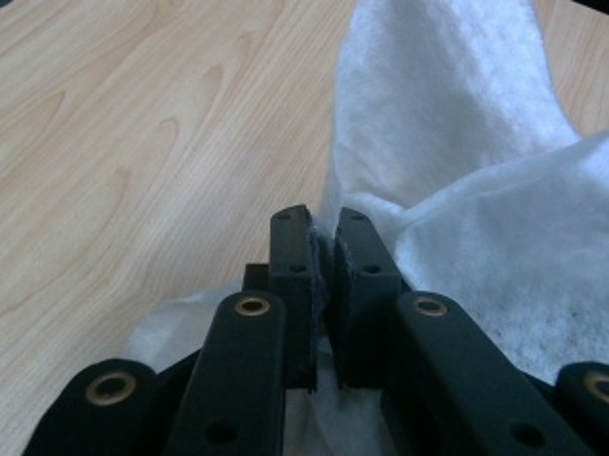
The white tissue located at (484, 190) vs the surface at (128, 346): is the first one nearer the camera?
=> Yes.
The surface at (324, 261) vs the surface at (52, 225): is the first one nearer the camera?
=> Yes.
The surface at (21, 31) vs the surface at (316, 234): is the first one nearer the camera?
=> No.
The surface at (545, 23) vs the surface at (210, 276): is the first one nearer the camera?
=> No.
